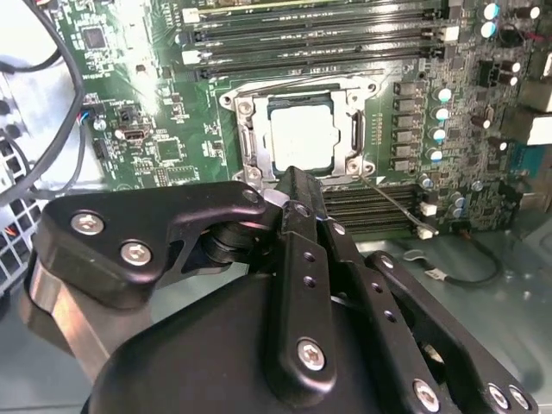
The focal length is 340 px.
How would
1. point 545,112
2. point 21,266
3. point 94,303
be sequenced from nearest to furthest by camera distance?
point 94,303 → point 545,112 → point 21,266

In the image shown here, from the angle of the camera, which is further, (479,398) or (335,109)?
(335,109)

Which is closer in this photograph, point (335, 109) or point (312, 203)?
point (312, 203)

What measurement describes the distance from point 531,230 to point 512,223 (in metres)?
0.04

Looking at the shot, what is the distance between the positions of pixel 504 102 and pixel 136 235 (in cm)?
25.0

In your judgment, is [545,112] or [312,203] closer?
[312,203]

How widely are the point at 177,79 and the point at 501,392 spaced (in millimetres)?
220

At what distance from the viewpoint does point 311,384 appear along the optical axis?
0.198 ft

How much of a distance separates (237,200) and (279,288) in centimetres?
3.7

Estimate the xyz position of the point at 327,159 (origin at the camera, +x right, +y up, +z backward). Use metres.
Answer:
(0.036, 0.031, -0.236)

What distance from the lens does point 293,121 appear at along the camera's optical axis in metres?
0.22

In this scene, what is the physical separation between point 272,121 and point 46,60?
0.15m

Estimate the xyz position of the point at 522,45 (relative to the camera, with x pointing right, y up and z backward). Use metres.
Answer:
(0.144, 0.092, -0.196)

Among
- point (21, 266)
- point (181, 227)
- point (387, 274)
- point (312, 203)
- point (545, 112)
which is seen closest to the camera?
point (181, 227)

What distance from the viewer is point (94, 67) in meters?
0.21

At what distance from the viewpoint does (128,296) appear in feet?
0.23

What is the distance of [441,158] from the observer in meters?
0.24

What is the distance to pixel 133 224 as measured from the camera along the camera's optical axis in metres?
0.08

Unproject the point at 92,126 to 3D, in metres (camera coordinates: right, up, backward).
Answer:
(-0.124, 0.053, -0.232)

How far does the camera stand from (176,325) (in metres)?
0.07

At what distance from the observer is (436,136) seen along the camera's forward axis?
0.747 feet

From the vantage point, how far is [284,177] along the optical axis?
168mm

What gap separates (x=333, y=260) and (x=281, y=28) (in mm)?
154
